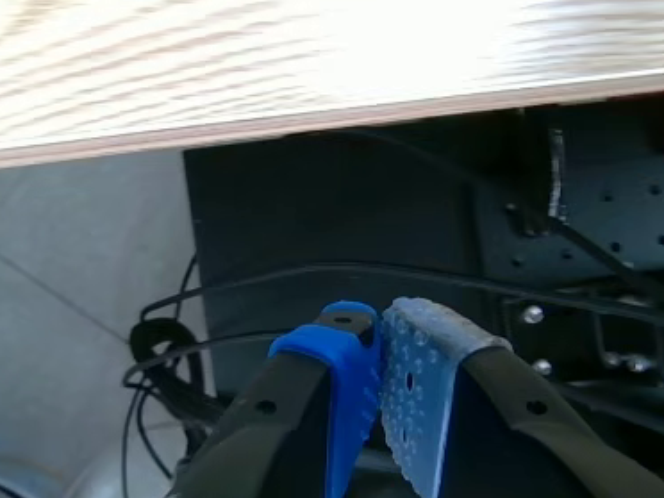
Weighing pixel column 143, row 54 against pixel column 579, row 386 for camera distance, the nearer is pixel column 143, row 54.
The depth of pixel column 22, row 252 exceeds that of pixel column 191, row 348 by 39 centimetres.
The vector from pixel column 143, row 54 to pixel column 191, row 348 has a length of 23 centimetres.
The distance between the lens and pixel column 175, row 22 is 16 centimetres.
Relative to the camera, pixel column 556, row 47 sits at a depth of 17 centimetres.
